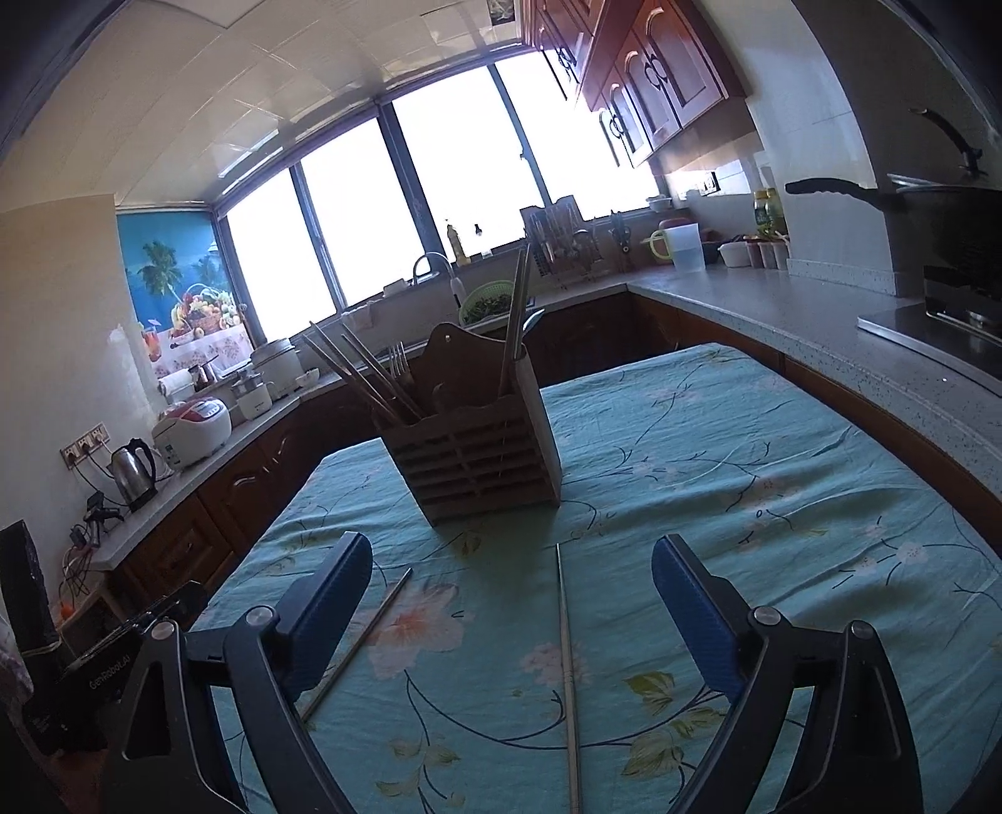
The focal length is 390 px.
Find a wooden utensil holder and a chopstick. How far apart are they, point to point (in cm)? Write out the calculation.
Wooden utensil holder: at (485, 453), depth ~ 29.7 cm
Chopstick: at (562, 595), depth ~ 21.9 cm
Offset in the image plane ~ 9.7 cm
Depth offset = 29.7 - 21.9 = 7.8 cm
Straight-line distance = sqrt(offset in the image plane**2 + depth offset**2) = sqrt(9.7**2 + 7.8**2) = 12.4 cm
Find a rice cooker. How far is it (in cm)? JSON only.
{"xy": [193, 427], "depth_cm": 87.9}
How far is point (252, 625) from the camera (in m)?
0.06
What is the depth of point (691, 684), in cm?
13.7
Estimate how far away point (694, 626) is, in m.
0.08
